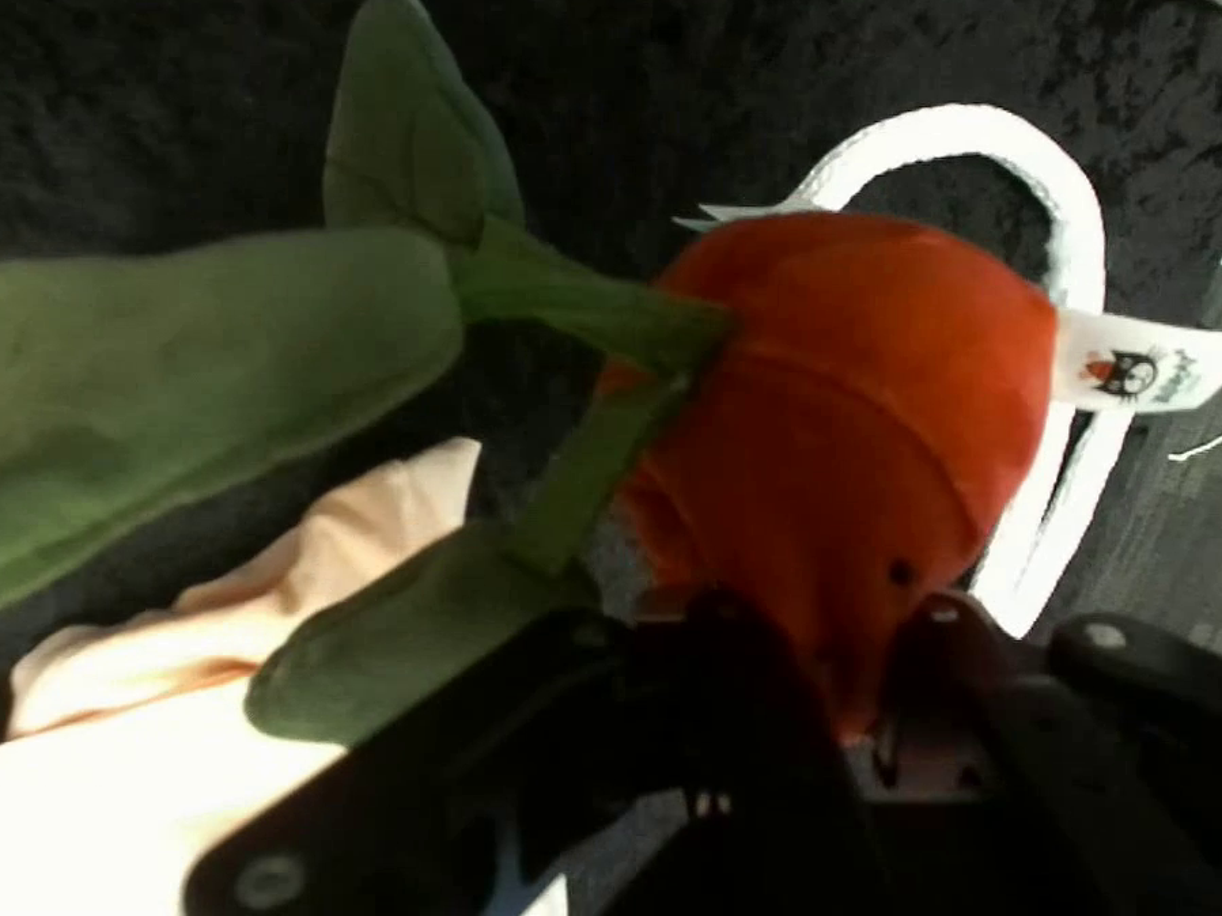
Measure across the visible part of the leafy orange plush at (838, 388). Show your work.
True size: about 6.1 cm
Endpoints: (709, 586), (942, 231)
Size in the image = sqrt((942 - 709)^2 + (586 - 231)^2) = 425 px
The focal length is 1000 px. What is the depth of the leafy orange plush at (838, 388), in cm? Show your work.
Depth = focal length * true size / size in the image = 1000 * 6.1 / 425 = 14.4 cm
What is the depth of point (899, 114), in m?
0.294
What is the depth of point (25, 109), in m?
0.222
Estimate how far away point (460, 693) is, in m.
0.108
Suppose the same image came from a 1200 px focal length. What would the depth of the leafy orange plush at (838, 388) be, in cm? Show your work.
Depth = focal length * true size / size in the image = 1200 * 6.1 / 425 = 17.2 cm
